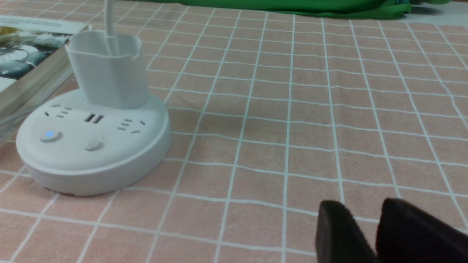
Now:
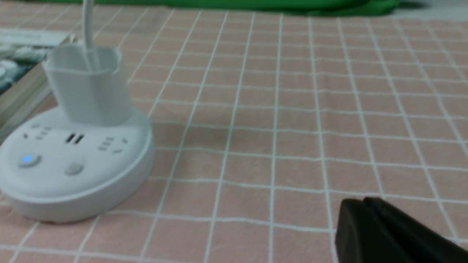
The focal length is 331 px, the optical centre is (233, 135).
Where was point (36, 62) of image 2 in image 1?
[56, 47]
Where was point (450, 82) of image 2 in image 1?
[461, 83]
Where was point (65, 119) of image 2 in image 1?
[86, 100]
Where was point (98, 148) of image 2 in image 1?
[117, 128]
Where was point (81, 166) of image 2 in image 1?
[100, 143]
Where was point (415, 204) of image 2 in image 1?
[427, 195]
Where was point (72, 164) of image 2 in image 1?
[92, 141]
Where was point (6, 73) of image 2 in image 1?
[27, 57]
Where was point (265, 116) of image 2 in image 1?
[279, 108]
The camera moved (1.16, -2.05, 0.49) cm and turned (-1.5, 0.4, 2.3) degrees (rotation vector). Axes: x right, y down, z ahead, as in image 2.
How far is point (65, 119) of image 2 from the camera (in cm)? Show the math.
In image 1: (86, 100)
Lens distortion: small
Without the rotation = (86, 100) rotated by (1.5, -0.4, -2.3) degrees = (81, 97)
Parallax in y = 97 - 119 = -22 px
Pixels from centre = 97 - 135 = -38 px
Depth = (focal length * move down - pixels from centre * move ahead) / parallax = (331 * (-2.05) - (-38) * 0.49) / (-22) = (-678.55 - (-18.62)) / (-22) = -659.93 / (-22) = 30.0 cm
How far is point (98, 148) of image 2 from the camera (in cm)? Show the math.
In image 1: (117, 128)
Lens distortion: small
Without the rotation = (117, 128) rotated by (1.5, -0.4, -2.3) degrees = (114, 124)
Parallax in y = 124 - 148 = -24 px
Pixels from centre = 124 - 135 = -11 px
Depth = (focal length * move down - pixels from centre * move ahead) / parallax = (331 * (-2.05) - (-11) * 0.49) / (-24) = (-678.55 - (-5.39)) / (-24) = -673.16 / (-24) = 28.0 cm
